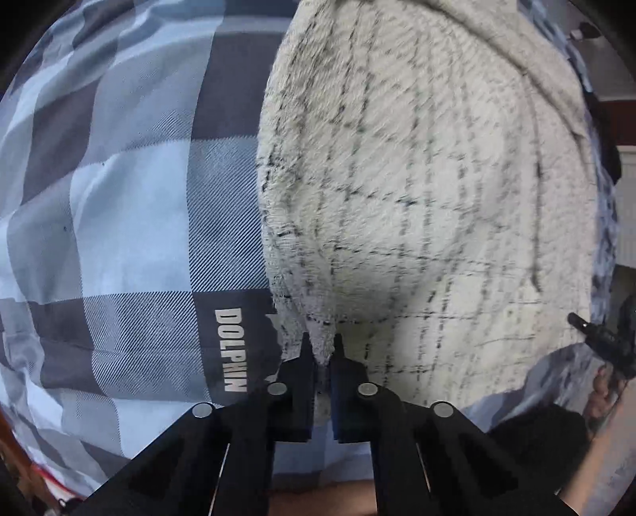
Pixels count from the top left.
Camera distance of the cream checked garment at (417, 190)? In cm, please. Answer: roughly 11.8 cm
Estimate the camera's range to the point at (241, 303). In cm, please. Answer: roughly 11.3 cm
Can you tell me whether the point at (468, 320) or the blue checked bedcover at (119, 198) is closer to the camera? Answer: the blue checked bedcover at (119, 198)
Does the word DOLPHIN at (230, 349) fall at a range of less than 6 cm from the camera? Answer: nope
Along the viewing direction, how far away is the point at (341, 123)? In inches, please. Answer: roughly 4.1 in
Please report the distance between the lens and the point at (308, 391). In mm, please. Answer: roughly 79 mm
